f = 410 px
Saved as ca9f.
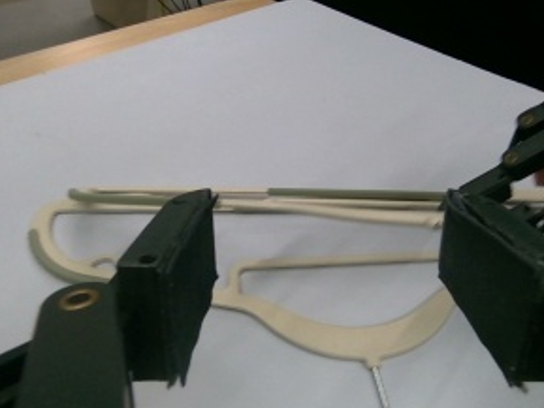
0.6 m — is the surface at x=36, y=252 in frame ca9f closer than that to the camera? Yep
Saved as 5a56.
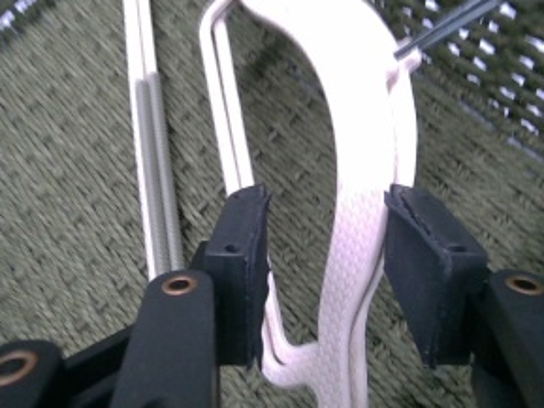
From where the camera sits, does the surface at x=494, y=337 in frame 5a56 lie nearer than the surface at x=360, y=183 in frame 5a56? Yep
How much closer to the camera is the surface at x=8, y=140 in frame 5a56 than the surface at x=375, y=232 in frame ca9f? 0.055 m
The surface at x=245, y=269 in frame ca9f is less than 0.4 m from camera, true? Yep
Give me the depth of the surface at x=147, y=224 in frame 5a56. Approx. 0.201 m
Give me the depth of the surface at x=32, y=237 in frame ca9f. Approx. 0.269 m
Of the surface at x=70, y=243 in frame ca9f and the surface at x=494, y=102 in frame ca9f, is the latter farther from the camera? Yep
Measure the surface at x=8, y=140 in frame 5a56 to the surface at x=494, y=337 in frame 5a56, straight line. Approx. 0.262 m
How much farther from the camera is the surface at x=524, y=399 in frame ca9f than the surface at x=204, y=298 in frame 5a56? 0.149 m
